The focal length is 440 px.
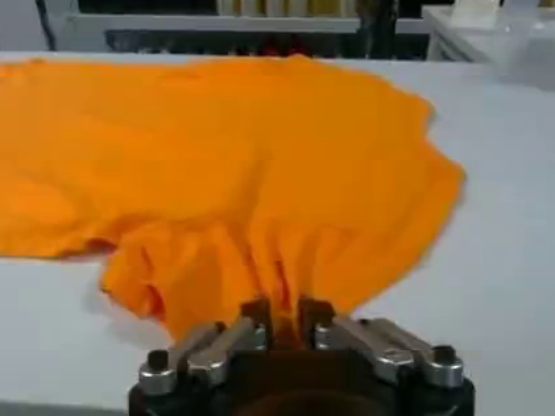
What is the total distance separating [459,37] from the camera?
0.575 metres

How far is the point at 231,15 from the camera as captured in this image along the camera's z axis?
4.448 ft

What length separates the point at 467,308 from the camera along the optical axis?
207 millimetres

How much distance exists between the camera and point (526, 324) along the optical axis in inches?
7.88

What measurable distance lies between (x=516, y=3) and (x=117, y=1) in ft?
3.750

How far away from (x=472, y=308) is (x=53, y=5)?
5.026 ft

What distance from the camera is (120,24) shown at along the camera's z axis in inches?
52.93

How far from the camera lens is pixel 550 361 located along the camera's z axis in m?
0.185

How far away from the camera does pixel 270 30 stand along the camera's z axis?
52.71 inches

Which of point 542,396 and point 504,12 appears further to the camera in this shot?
point 504,12

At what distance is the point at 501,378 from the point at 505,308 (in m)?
0.041

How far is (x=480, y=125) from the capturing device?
1.189 ft

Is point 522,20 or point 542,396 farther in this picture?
point 522,20

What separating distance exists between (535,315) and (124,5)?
1.481m

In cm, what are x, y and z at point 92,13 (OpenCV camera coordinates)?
(-58.3, -61.2, 138.5)

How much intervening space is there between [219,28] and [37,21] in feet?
3.724

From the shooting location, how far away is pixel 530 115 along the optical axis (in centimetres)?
38.3

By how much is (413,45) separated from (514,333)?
134.6 centimetres

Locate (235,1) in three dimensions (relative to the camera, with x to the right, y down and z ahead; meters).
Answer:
(-0.128, -0.620, 1.328)

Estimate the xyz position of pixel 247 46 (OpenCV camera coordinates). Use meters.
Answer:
(-0.096, -0.506, 1.385)
